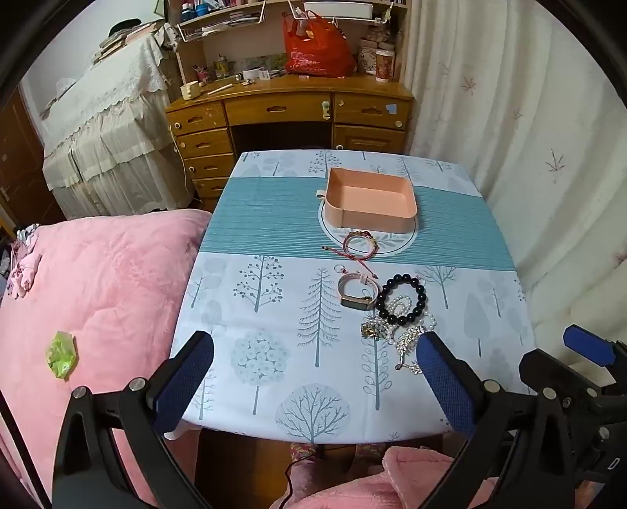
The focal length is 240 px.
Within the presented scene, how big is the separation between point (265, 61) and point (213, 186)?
868 mm

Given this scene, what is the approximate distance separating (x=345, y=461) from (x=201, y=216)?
103.7 cm

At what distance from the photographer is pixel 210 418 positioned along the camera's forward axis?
0.275 meters

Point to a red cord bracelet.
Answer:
(359, 245)

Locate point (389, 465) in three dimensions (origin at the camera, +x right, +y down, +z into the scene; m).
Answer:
(0.078, 0.201, 0.170)

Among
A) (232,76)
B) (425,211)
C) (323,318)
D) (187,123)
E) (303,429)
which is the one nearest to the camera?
(303,429)

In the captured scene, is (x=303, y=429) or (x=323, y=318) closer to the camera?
(x=303, y=429)

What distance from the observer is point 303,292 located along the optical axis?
38.3 cm

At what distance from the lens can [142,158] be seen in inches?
38.70

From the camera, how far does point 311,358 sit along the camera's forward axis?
1.069 feet

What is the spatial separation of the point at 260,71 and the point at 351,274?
1.159 m

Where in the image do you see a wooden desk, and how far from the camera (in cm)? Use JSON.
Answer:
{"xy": [290, 113], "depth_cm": 91.3}

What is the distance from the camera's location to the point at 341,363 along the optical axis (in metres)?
0.320

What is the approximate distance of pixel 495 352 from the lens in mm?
302

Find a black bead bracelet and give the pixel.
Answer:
(403, 299)

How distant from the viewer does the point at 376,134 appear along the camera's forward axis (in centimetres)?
95.5

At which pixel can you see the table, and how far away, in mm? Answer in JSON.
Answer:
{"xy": [274, 352], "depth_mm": 332}

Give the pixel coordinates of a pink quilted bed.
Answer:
[97,294]

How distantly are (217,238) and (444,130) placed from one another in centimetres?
72.9

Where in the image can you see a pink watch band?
(356, 289)

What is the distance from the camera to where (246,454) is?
2.377 ft

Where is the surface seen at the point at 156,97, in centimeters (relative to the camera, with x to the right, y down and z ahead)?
(-84.8, -91.3, 86.2)

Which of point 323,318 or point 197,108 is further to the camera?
point 197,108
